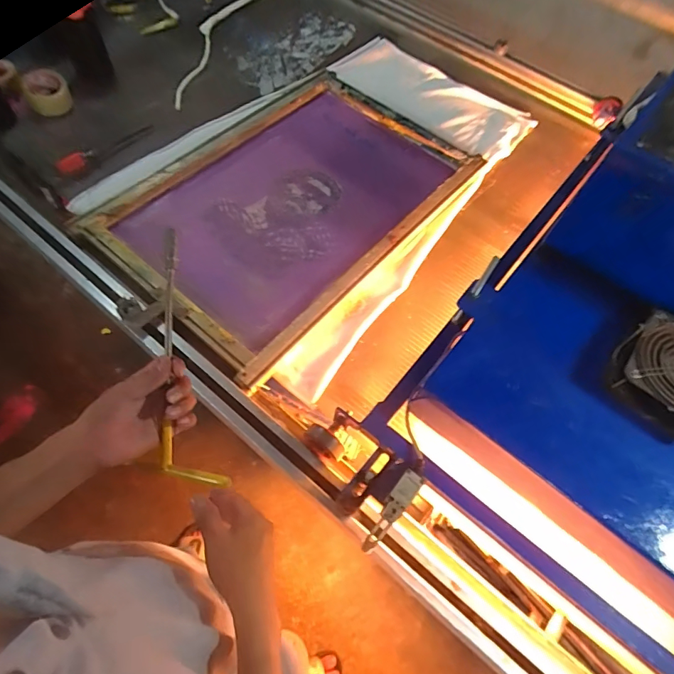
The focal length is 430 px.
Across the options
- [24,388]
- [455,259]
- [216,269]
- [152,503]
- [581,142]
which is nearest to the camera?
[152,503]

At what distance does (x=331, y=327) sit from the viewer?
2.641 feet

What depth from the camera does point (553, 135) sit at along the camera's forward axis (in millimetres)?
1105

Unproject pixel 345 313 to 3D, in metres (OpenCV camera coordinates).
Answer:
(0.017, -0.044, 0.827)

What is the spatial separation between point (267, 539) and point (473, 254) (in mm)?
729

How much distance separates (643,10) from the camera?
139.3 centimetres

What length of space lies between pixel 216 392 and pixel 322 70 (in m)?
0.94

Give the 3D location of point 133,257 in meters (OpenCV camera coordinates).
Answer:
(-0.378, -0.149, 0.799)

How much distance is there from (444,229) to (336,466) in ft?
1.88

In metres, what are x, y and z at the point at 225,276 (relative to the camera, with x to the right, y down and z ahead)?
(-0.216, -0.117, 0.831)

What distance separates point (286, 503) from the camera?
138.3 centimetres

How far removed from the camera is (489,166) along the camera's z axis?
3.464 feet

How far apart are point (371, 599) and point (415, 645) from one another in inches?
6.70

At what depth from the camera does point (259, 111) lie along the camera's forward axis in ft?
3.47

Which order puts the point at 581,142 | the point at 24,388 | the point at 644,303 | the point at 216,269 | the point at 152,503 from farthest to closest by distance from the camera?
the point at 24,388
the point at 581,142
the point at 216,269
the point at 644,303
the point at 152,503

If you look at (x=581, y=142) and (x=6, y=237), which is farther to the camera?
(x=6, y=237)

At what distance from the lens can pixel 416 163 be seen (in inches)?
41.85

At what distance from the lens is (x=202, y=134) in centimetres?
91.4

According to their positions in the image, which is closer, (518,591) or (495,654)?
(495,654)

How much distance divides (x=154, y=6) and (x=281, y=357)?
1026 millimetres

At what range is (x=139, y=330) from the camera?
73.7 centimetres

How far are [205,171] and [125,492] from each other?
68.7cm

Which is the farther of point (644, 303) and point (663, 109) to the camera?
point (644, 303)
